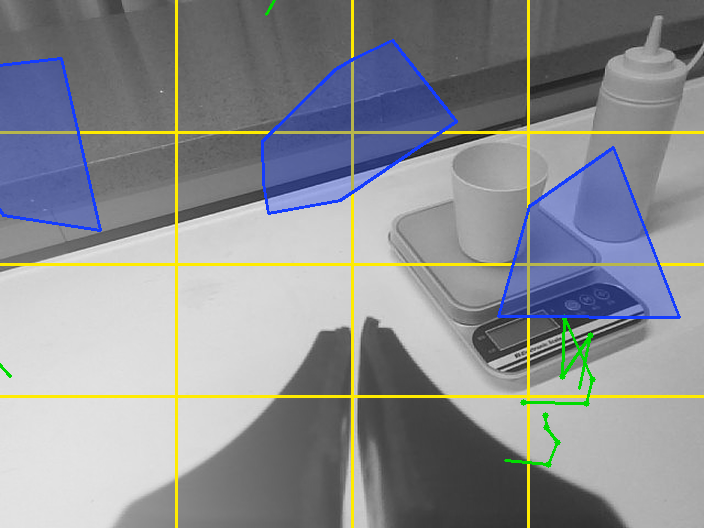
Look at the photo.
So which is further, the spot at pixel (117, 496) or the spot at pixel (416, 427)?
the spot at pixel (117, 496)
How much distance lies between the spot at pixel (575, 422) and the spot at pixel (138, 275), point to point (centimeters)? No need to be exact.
42cm
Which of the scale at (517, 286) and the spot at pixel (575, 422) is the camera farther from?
the scale at (517, 286)
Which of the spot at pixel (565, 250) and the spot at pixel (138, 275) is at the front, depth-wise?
the spot at pixel (565, 250)
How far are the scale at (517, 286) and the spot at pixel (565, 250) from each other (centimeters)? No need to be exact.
6cm
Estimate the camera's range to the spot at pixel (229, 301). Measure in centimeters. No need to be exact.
50cm
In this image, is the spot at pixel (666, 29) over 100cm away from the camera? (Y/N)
N
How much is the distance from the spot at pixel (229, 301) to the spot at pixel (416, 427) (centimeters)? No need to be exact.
45cm
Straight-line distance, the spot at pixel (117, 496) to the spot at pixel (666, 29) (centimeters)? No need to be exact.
81cm
